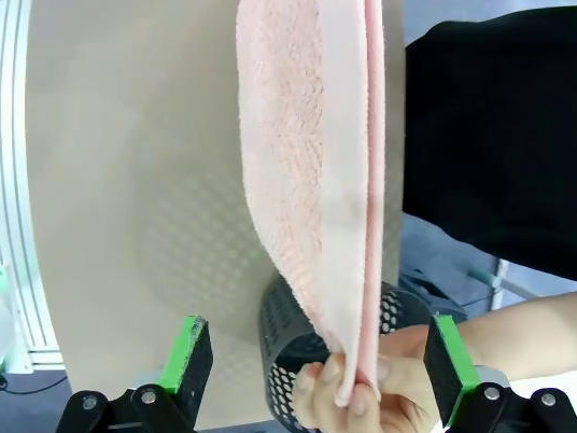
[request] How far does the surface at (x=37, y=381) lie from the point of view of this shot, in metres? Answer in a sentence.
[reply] The picture puts the surface at (x=37, y=381) at a depth of 1.487 meters.
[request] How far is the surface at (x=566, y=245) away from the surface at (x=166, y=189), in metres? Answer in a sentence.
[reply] The vector from the surface at (x=566, y=245) to the surface at (x=166, y=189) has a length of 0.548 meters.
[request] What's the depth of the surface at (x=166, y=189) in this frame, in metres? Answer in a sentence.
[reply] The depth at the surface at (x=166, y=189) is 0.543 meters.
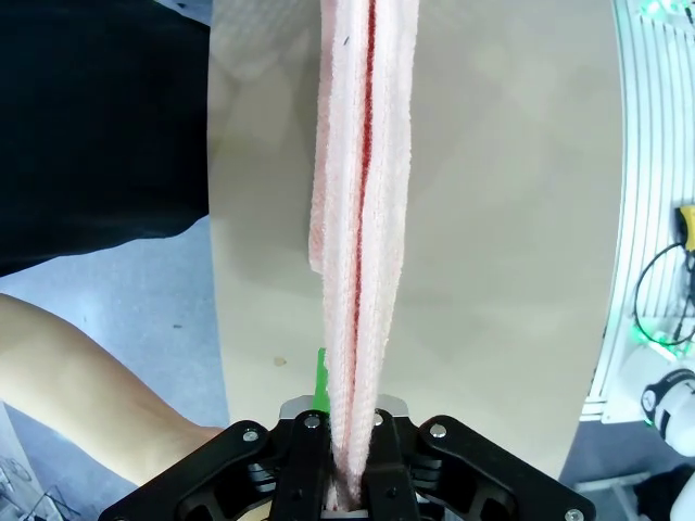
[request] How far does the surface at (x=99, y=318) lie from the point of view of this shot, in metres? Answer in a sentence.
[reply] The picture puts the surface at (x=99, y=318) at a depth of 1.727 meters.
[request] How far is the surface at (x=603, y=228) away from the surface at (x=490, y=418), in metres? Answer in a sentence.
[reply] The vector from the surface at (x=603, y=228) to the surface at (x=490, y=418) has a length of 0.335 meters.
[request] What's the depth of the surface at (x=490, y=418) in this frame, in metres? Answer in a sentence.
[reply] The depth at the surface at (x=490, y=418) is 0.564 meters.
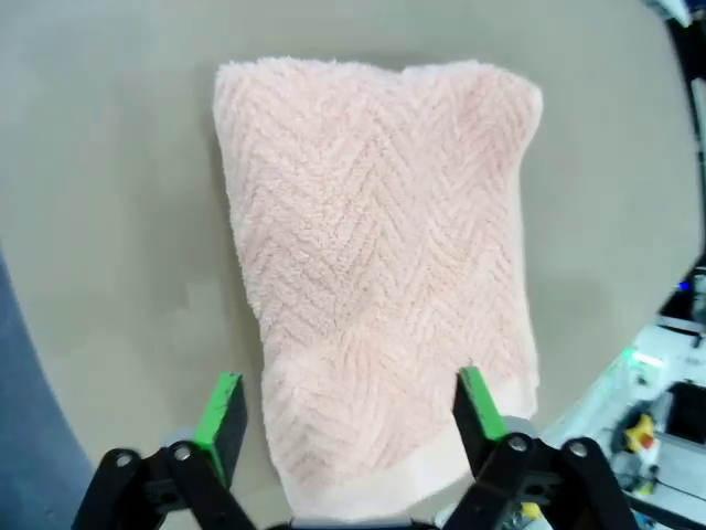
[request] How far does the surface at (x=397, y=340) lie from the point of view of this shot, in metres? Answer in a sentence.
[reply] The picture puts the surface at (x=397, y=340) at a depth of 0.215 meters.
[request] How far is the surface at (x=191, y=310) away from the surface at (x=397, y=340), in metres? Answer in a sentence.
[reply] The vector from the surface at (x=191, y=310) to the surface at (x=397, y=340) has a length of 0.116 meters.
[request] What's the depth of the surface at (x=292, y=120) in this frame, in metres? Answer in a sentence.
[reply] The depth at the surface at (x=292, y=120) is 0.169 meters.
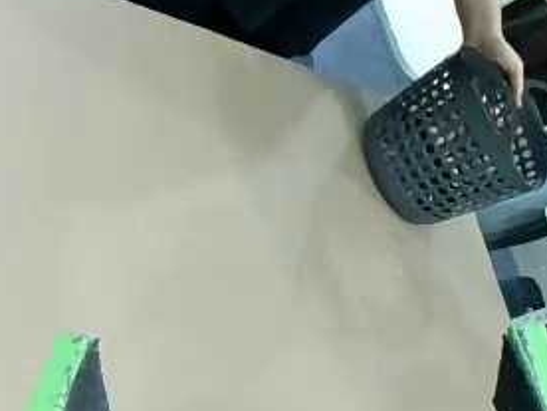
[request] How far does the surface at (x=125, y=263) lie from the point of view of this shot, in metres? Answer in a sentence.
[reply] The picture puts the surface at (x=125, y=263) at a depth of 0.633 meters.
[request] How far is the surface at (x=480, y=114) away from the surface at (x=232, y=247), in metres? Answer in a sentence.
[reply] The vector from the surface at (x=480, y=114) to the surface at (x=232, y=247) has a length of 0.390 meters.
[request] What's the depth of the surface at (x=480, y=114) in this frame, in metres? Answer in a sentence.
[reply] The depth at the surface at (x=480, y=114) is 0.913 meters.
